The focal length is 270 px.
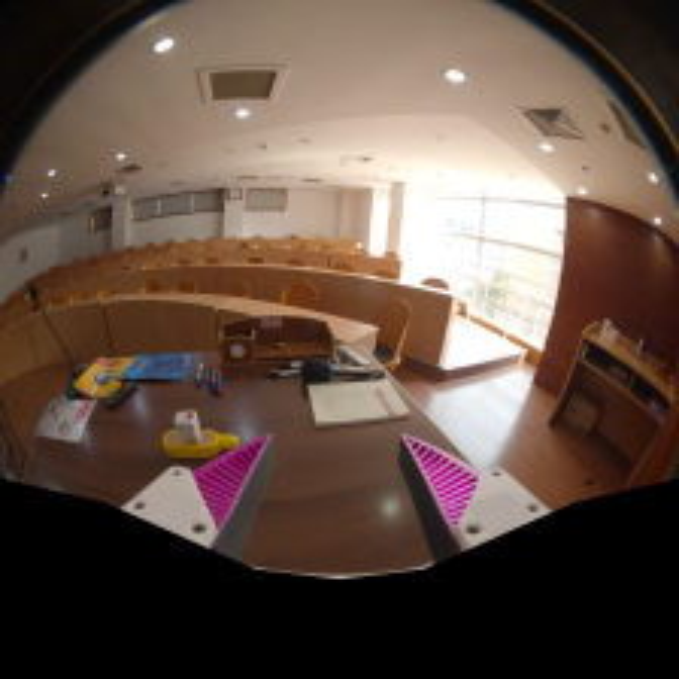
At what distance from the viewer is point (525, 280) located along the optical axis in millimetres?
3418

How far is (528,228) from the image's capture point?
3102mm

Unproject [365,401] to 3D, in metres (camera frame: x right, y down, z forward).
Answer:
(0.071, 0.176, 0.724)

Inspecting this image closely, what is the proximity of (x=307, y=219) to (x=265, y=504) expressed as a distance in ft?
24.493

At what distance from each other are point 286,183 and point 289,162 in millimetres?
2359

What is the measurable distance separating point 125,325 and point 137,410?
2420 millimetres

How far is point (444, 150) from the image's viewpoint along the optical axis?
2219mm

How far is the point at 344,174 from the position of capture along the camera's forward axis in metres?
4.520

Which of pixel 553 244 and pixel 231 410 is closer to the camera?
pixel 231 410

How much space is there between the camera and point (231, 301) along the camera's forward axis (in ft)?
7.126

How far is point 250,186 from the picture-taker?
5741 mm

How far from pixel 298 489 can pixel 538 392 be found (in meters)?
3.279

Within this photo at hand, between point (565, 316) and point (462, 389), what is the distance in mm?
1605

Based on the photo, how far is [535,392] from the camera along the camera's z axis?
8.251 ft

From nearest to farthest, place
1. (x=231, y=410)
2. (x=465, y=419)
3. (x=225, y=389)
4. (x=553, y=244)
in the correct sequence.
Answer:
(x=231, y=410) < (x=225, y=389) < (x=465, y=419) < (x=553, y=244)

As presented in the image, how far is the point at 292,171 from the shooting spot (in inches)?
167.12

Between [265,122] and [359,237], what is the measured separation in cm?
548.5

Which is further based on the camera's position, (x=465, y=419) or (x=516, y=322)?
(x=516, y=322)

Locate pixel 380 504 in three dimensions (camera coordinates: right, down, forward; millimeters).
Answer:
(76, 311, 422)

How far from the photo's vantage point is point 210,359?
0.895 m

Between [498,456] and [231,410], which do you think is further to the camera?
[498,456]

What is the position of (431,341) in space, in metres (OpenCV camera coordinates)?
(0.998, 0.027, 2.765)

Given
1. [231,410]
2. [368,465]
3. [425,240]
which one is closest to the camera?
[368,465]
